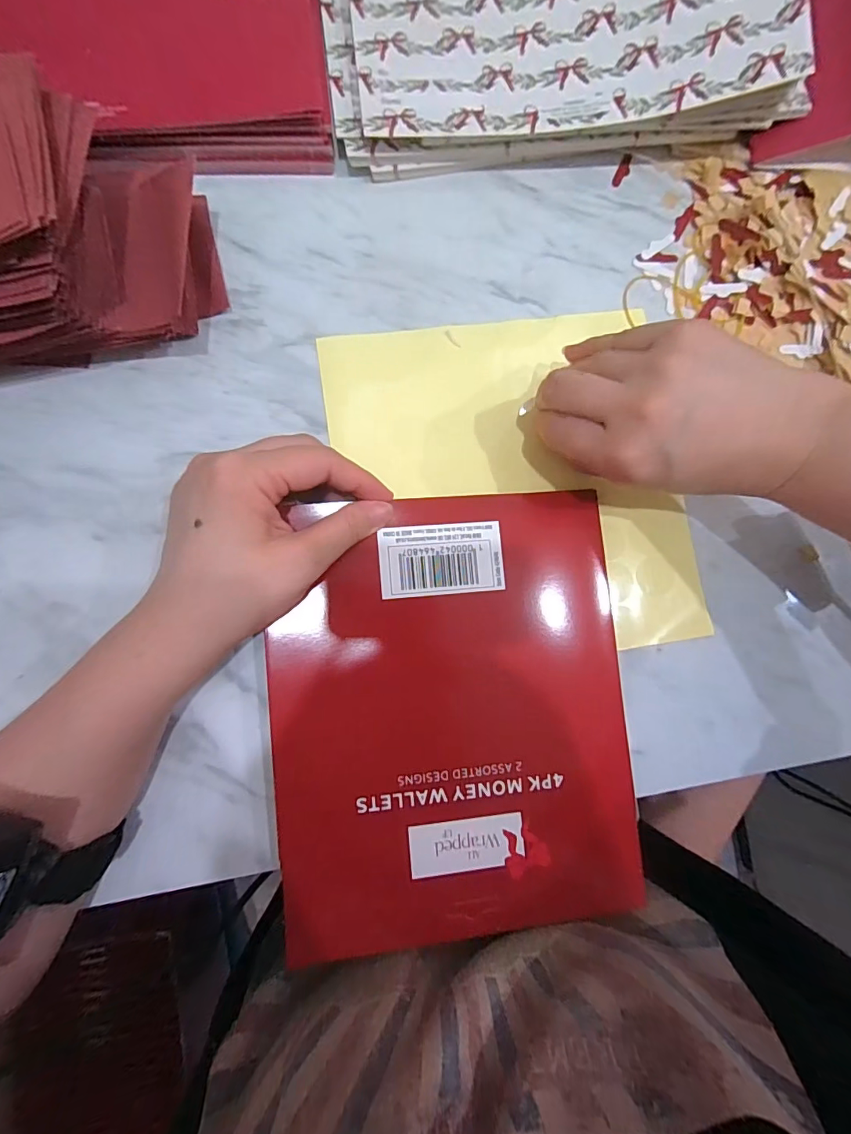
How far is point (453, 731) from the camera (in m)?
0.248
